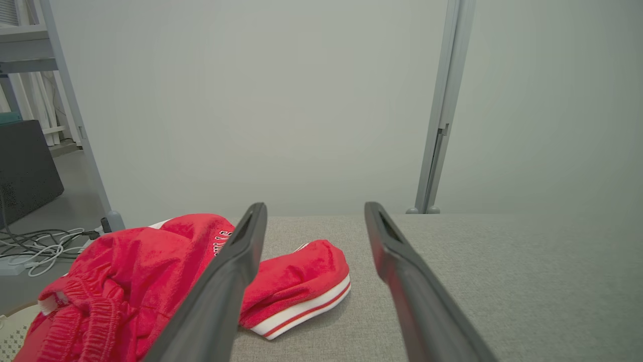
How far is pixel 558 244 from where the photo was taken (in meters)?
0.380

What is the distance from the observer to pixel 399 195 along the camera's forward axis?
761 mm

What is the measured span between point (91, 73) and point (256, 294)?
2.460ft

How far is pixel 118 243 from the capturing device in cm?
22.9

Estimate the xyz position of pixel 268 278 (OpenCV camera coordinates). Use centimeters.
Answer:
(-5.2, 8.5, 24.1)

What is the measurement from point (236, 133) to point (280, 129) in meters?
0.119

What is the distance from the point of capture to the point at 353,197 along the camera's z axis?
2.473 feet

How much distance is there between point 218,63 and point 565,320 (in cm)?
77.2

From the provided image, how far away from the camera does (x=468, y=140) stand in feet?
2.339

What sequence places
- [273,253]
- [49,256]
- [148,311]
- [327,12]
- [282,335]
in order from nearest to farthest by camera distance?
[148,311] < [282,335] < [273,253] < [327,12] < [49,256]

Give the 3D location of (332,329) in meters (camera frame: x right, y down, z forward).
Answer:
(0.011, 0.131, 0.234)

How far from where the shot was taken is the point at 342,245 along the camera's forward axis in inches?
14.40

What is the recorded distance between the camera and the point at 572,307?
25.4 centimetres

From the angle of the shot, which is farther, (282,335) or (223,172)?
(223,172)

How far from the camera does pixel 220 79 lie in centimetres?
61.7

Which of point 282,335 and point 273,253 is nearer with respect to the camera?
point 282,335

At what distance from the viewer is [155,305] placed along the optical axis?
193 millimetres

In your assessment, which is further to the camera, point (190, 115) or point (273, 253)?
point (190, 115)

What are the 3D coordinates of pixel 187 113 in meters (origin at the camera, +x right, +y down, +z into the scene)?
(-0.352, -0.207, 0.642)

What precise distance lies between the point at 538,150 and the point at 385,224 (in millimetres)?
912

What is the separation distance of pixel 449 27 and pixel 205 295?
0.784 meters

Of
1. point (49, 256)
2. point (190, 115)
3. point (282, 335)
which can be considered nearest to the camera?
point (282, 335)

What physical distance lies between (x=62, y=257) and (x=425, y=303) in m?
1.382
